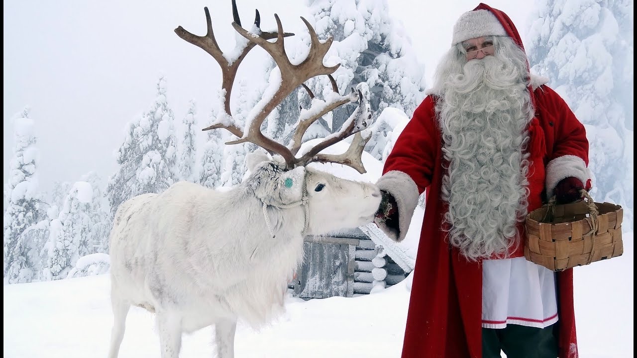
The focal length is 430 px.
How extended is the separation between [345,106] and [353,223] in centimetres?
836

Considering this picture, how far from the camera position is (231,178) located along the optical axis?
434 inches

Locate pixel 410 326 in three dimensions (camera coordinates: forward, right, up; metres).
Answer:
(2.11, 0.45, -0.72)

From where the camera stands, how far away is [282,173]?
2051 mm

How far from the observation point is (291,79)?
6.81ft

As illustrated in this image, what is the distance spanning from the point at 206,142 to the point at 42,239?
5.60 meters

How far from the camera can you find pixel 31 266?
1269 centimetres

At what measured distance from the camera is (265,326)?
2.37 metres

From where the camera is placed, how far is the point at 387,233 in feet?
7.02

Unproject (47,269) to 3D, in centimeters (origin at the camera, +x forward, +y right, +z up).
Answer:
(1109, -695, -233)

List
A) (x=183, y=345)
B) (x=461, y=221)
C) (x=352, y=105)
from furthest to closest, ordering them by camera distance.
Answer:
1. (x=352, y=105)
2. (x=183, y=345)
3. (x=461, y=221)

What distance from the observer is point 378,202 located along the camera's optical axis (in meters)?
2.01

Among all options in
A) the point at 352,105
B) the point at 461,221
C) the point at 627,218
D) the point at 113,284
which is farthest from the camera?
the point at 352,105

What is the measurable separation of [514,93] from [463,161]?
0.40 m

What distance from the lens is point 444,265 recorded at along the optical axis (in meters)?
2.05

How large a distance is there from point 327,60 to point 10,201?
355 inches

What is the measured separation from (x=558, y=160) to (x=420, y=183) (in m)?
0.63

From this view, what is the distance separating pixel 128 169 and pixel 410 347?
11.4 m

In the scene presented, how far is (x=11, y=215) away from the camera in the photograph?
1140 cm

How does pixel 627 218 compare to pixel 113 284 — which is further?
pixel 627 218

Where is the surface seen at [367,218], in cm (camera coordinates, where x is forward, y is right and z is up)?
(208, 23, -19)

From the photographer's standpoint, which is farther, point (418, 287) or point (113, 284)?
point (113, 284)

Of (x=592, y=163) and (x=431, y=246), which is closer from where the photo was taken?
(x=431, y=246)
